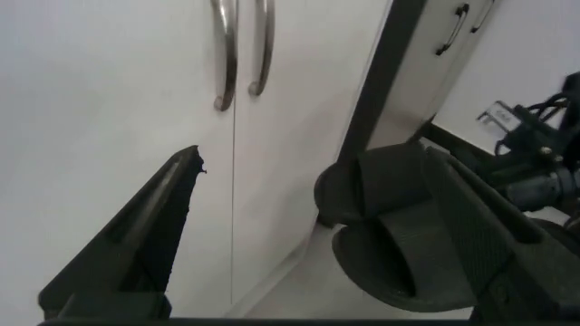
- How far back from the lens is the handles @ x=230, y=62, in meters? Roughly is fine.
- 0.23m
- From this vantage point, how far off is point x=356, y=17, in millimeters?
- 395mm
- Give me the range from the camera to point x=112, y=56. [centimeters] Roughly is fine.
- 16cm
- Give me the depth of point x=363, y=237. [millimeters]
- 350mm
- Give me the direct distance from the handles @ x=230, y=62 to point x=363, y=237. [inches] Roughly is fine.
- 10in
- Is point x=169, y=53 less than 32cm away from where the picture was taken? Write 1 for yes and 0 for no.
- 1
